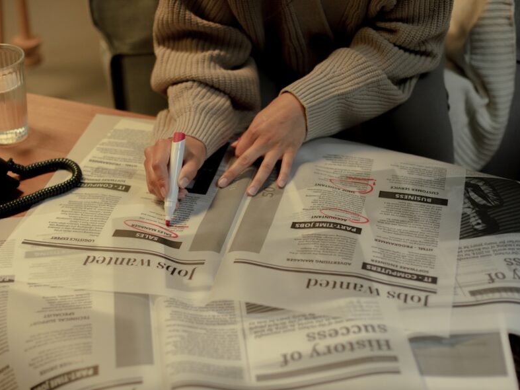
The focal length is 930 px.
> Using depth, how far is the drinking glass seen at <0, 90> from the newspaper seen at <258, 234>, in inches?
About 15.7 in.
> Camera distance of the surface at <416, 114>, in inches?
About 54.1 in.
> Give me the range from the camera to the drinking glass. Report lengths in inches.
About 47.4 in.
> camera-to-surface at <417, 96> minus camera-to-newspaper seen at <258, 234>, in inches?
About 11.6 in.
